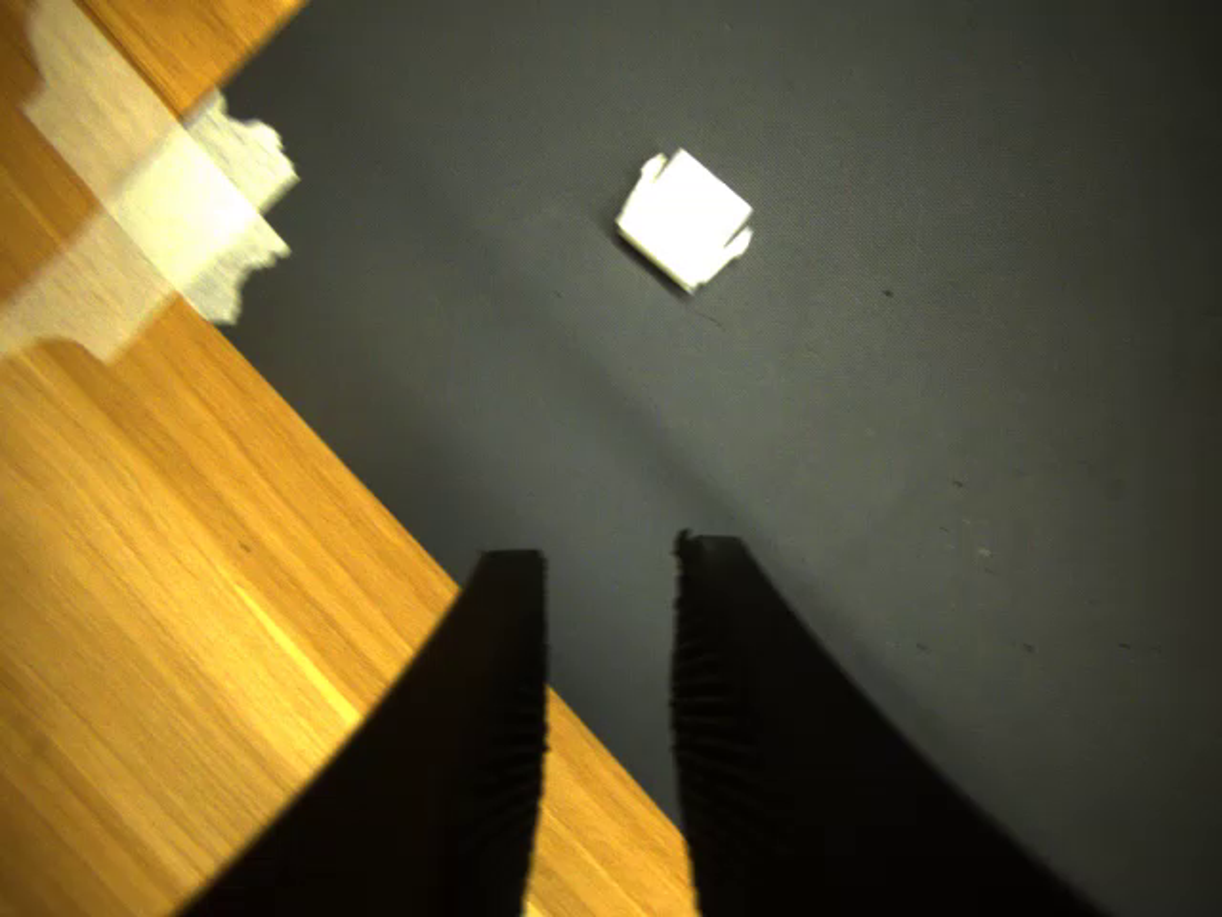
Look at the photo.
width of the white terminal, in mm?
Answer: 27 mm
